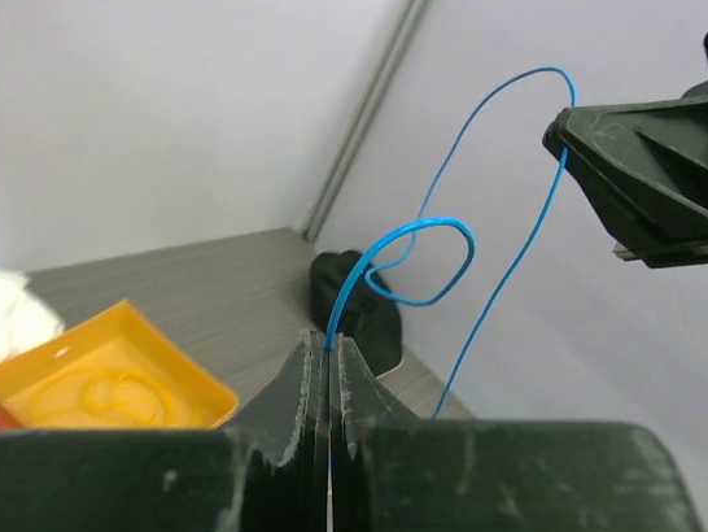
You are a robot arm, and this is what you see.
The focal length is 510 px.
- checking depth order, the point at (55, 100) or the point at (484, 170) nearer the camera?
- the point at (55, 100)
- Quick one: depth of the point at (298, 230) (centimeters)?
- 105.2 cm
- Of the point at (669, 493) and the point at (25, 279), which sits deeper in the scene?
- the point at (25, 279)
- Which has the larger distance to the camera, the point at (590, 14) or the point at (271, 145)?
- the point at (271, 145)
